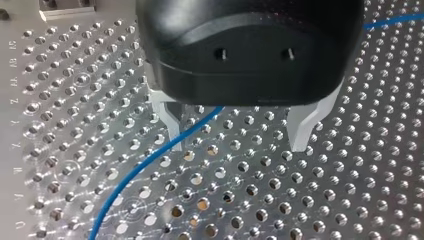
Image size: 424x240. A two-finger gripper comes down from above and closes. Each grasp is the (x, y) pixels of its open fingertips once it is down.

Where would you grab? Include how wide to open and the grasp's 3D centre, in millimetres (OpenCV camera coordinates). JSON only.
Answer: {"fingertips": [[124, 166], [193, 154]], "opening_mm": 53, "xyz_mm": [-42, 23, 231]}

